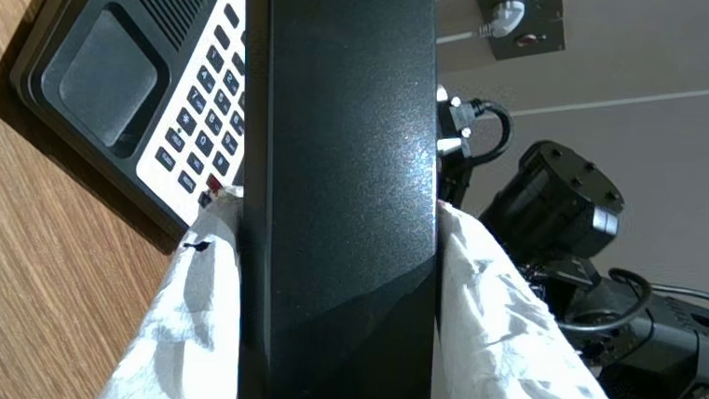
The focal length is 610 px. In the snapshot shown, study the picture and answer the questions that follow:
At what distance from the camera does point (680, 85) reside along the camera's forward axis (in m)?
0.96

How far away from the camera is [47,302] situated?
28.8cm

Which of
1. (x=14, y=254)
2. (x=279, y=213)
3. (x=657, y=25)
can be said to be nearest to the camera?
(x=279, y=213)

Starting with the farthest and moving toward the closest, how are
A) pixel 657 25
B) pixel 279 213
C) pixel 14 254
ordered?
pixel 657 25 > pixel 14 254 > pixel 279 213

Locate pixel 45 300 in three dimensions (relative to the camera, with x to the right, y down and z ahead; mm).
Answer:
(-156, 51, 288)

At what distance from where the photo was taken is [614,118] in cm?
99.7

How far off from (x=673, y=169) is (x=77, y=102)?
87.5 centimetres

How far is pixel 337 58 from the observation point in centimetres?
9.9

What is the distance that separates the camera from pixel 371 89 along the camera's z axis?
0.10 m

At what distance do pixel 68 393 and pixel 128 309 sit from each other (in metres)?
0.06

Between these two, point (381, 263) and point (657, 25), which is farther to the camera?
point (657, 25)

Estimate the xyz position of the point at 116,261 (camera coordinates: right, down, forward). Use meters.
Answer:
(-0.138, 0.036, 0.340)

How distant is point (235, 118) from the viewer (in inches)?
15.31

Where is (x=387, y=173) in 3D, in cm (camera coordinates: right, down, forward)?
(0.5, -0.4, 9.7)

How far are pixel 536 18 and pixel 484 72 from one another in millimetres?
143

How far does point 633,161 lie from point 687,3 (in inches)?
10.17

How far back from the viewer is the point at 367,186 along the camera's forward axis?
9.7 centimetres

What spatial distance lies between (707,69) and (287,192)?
3.195 feet

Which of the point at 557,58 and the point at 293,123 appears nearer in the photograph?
the point at 293,123

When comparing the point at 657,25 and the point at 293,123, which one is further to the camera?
the point at 657,25

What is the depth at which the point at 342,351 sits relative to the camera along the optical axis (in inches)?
3.66

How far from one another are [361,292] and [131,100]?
0.26m

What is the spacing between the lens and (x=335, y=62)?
0.10 metres
